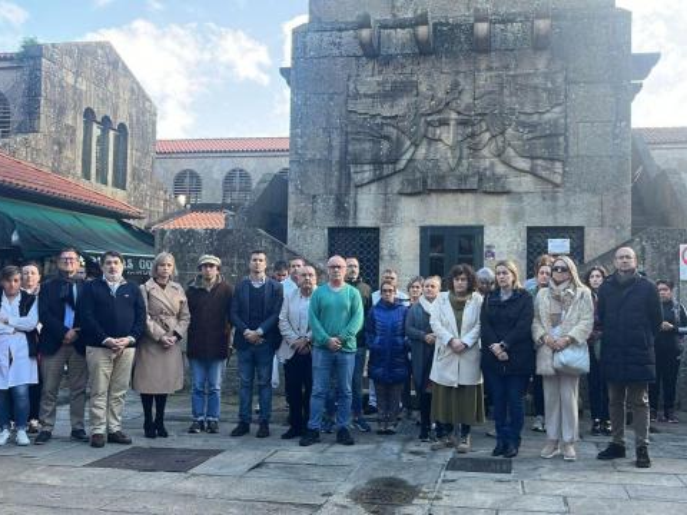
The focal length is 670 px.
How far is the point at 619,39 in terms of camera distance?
1122 cm

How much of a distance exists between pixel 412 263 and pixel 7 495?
7.70 metres

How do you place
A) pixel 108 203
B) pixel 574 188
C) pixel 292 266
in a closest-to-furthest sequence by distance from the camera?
pixel 292 266, pixel 574 188, pixel 108 203

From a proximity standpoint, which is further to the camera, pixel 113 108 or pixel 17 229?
pixel 113 108

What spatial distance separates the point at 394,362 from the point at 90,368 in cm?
317

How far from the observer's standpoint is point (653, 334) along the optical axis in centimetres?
627

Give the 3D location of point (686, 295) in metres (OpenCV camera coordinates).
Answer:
(4.75, 0.53, 9.06)

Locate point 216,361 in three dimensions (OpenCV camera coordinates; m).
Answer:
(-1.41, 1.16, 7.61)

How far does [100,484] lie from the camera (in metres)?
5.50

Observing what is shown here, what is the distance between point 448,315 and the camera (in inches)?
266

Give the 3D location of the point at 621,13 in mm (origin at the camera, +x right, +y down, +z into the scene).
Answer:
(4771, -4185, 11275)

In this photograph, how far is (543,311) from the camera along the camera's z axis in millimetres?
6475

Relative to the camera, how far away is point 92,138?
918 inches

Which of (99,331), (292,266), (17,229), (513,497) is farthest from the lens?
(17,229)

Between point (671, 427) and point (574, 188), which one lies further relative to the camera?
point (574, 188)

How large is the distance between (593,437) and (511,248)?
470 cm

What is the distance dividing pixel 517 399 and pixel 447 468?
41.0 inches

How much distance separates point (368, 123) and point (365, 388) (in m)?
4.83

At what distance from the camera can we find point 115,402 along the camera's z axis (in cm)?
706

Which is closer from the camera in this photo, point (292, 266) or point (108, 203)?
point (292, 266)

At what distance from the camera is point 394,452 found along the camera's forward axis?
6533mm

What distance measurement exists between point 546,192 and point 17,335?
27.0ft

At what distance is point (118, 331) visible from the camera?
697 cm
